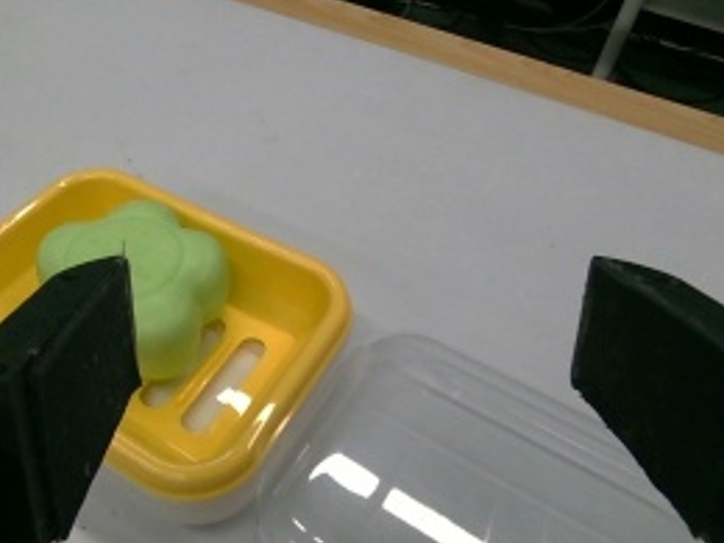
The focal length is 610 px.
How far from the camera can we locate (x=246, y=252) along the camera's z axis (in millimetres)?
216

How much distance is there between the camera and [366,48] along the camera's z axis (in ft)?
1.266

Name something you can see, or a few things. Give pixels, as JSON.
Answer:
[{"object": "clear lid", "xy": [471, 483]}]

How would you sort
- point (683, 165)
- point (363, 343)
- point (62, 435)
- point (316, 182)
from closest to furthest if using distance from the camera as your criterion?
point (62, 435), point (363, 343), point (316, 182), point (683, 165)

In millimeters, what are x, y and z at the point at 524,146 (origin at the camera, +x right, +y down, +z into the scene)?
(86, -67, 331)

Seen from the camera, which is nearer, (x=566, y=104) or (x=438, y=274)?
(x=438, y=274)

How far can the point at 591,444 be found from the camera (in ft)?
0.707

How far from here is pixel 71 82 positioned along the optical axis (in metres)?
0.332

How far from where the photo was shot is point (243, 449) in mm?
163

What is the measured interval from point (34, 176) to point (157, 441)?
0.164 metres

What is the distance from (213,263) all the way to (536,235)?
6.14 inches

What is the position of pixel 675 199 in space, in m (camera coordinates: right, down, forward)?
(0.153, -0.036, 0.313)

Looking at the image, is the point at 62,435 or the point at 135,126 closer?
the point at 62,435

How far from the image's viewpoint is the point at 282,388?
176 millimetres

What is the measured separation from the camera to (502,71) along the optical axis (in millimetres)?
414

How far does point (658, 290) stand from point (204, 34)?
36.2 centimetres

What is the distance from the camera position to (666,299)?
0.278 feet

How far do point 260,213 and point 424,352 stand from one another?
10.1 centimetres
